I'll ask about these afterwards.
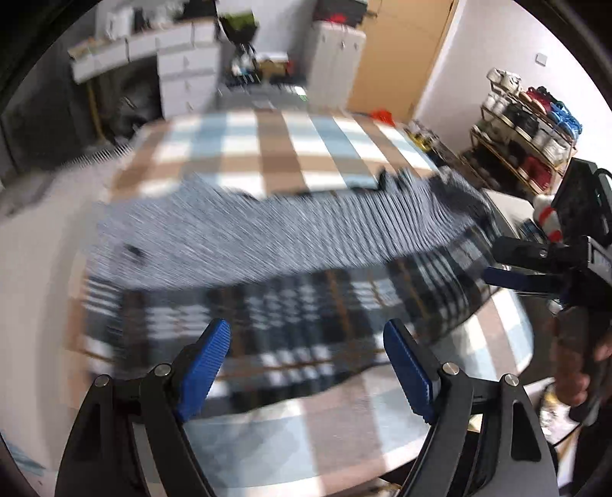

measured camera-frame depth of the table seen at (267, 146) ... 37.0 cm.
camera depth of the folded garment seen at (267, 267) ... 21.4 cm.
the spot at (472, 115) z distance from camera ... 108.0 cm.
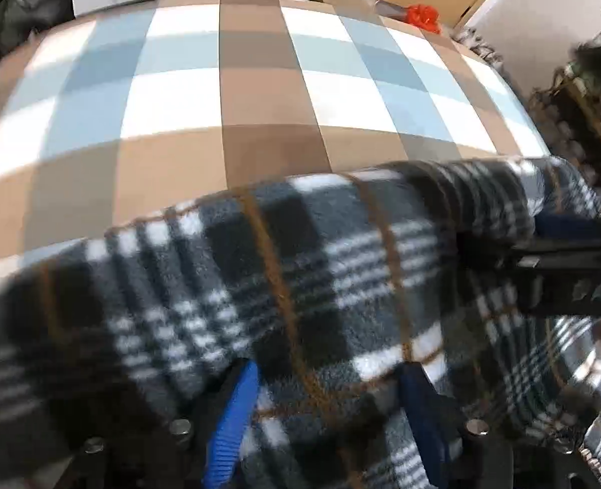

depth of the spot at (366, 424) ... 9.7 cm.
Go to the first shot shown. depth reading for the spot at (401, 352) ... 8.4 cm.
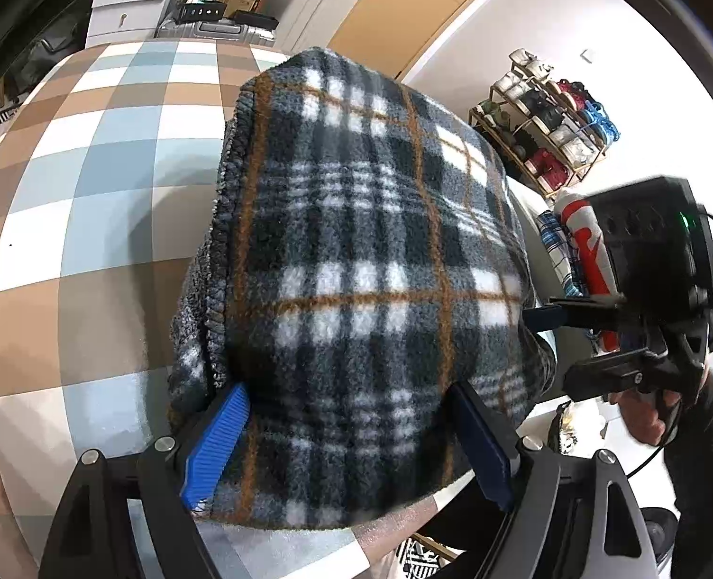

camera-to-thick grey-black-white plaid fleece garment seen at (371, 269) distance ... 9.8 cm.
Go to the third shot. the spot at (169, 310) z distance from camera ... 11.8 cm.
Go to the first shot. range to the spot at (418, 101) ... 152.3 cm.
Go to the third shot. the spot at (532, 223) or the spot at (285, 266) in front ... The spot at (285, 266).
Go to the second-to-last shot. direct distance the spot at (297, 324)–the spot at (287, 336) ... 0.5 cm.
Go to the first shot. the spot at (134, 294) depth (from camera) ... 17.2 cm.
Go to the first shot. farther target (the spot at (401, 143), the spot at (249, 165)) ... The spot at (401, 143).
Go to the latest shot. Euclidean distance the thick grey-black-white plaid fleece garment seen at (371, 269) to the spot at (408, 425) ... 5.8 cm.
